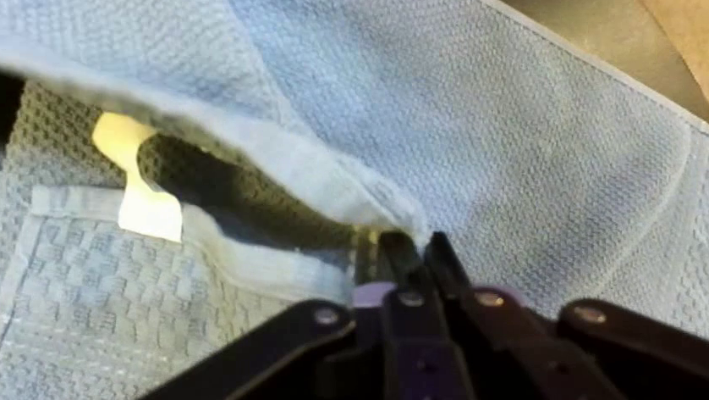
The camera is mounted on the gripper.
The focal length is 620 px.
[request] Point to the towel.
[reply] (472, 118)
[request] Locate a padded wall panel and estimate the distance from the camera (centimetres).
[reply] No padded wall panel in this image
